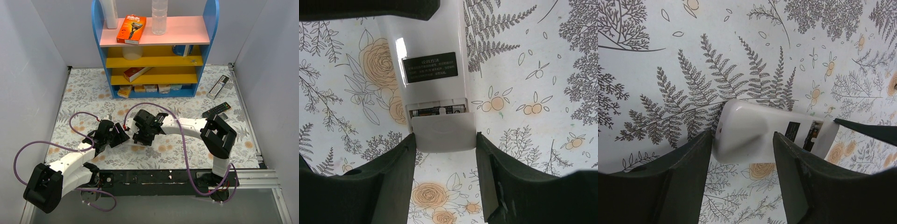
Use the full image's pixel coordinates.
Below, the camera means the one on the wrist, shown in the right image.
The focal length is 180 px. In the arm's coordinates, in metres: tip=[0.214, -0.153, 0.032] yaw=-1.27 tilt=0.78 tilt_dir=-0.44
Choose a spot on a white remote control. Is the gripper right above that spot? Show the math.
White remote control: pixel (752, 128)
Where the gripper would land: (742, 135)
Error right in the picture ~ 0.007 m
Error up in the picture ~ 0.005 m
Picture right, in the arm's axes = (cos(yaw), sin(yaw)) = (cos(-1.27), sin(-1.27)) = (0.296, -0.955)
Picture up, in the arm's axes = (-sin(yaw), cos(yaw)) = (0.955, 0.296)
Move = error right * picture right + error up * picture up = 0.007 * (0.296, -0.955) + 0.005 * (0.955, 0.296) = (0.007, -0.005) m
Target = tip + move = (0.214, -0.153) + (0.007, -0.005) = (0.221, -0.158) m
Distance to move = sqrt(0.007**2 + (-0.005)**2) = 0.009 m
Lined up (within 0.02 m)? 0.009 < 0.02, so yes
